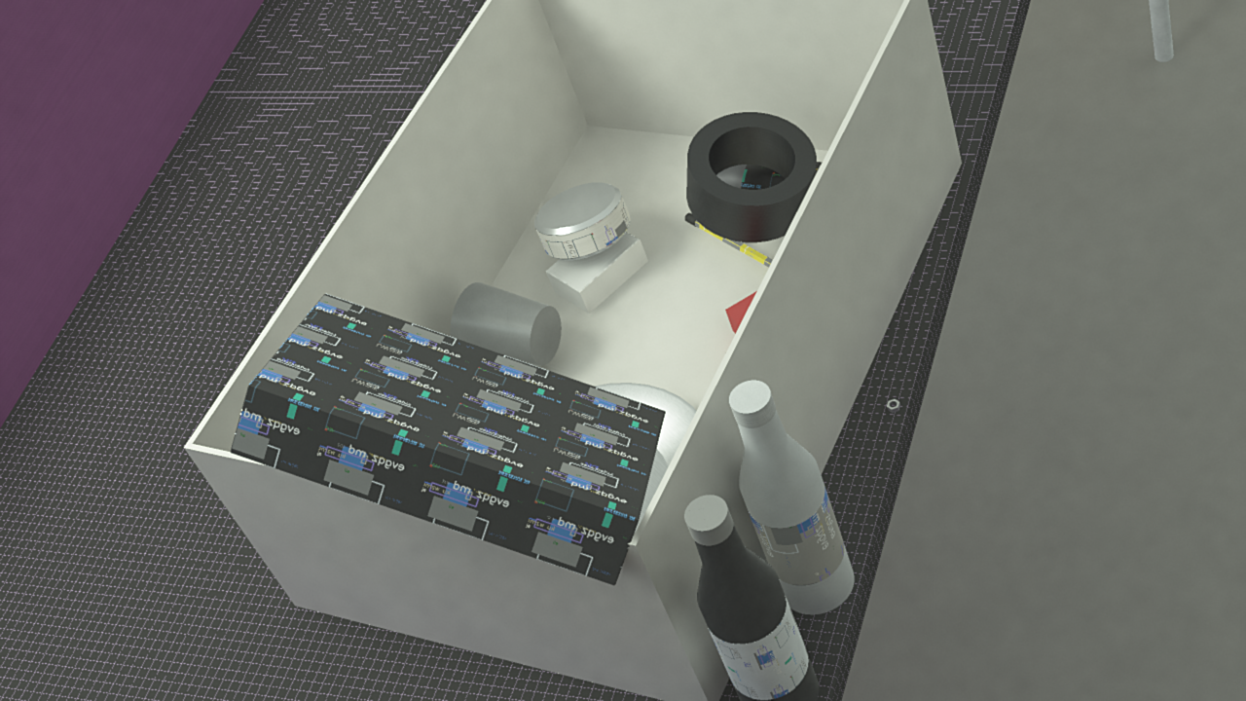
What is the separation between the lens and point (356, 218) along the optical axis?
1667mm

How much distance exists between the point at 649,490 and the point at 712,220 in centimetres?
24.7

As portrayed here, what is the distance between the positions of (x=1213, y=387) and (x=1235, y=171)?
0.40m

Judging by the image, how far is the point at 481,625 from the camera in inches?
60.85

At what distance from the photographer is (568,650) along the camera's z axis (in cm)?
151.4

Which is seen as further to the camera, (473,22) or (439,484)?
(473,22)

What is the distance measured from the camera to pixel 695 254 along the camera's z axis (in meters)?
1.82

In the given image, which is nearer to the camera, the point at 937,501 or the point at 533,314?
the point at 533,314

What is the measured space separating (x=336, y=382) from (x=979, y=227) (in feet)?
5.53

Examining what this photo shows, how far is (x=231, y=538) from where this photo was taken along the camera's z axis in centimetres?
175.0

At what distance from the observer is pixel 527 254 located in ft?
6.18

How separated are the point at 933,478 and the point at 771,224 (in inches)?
39.00

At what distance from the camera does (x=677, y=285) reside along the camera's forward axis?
1.80 meters

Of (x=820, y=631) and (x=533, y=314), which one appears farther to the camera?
(x=533, y=314)

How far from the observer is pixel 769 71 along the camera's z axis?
5.948 ft

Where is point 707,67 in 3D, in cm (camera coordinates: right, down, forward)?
(7.9, -26.6, 184.5)

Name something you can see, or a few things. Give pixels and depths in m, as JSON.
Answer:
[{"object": "bottle", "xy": [789, 506], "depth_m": 1.425}]

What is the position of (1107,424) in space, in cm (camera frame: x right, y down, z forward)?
(63.9, 9.7, 258.9)
